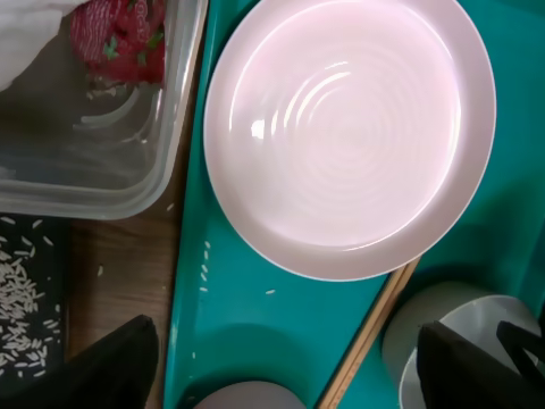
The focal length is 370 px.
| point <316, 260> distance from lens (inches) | 10 |
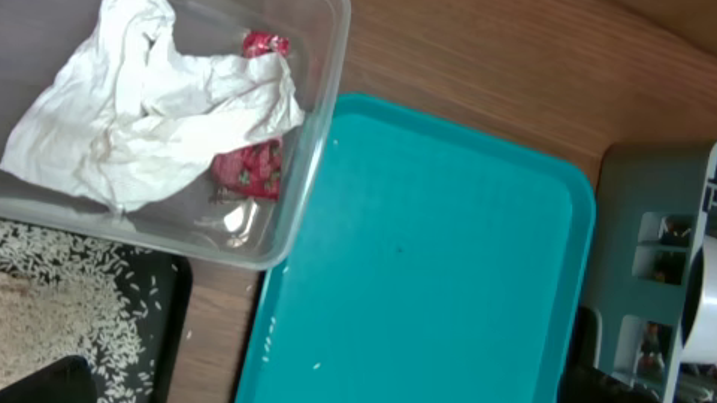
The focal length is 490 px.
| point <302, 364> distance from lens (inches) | 16 |
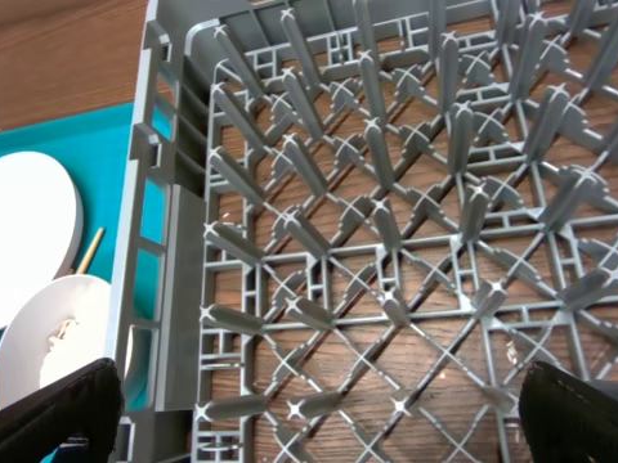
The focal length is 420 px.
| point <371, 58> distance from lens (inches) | 11 |
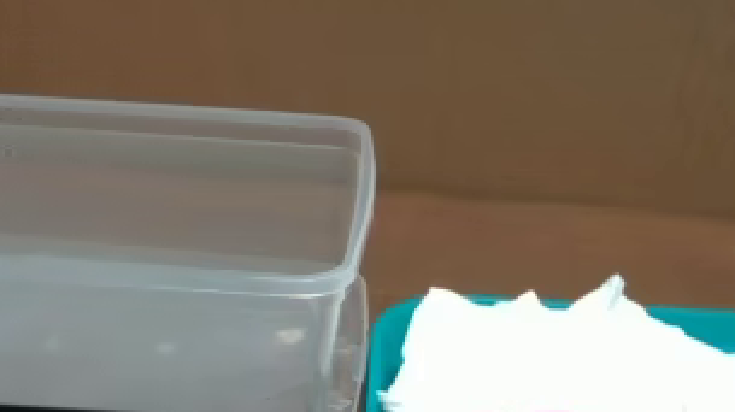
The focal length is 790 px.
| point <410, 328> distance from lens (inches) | 15 |
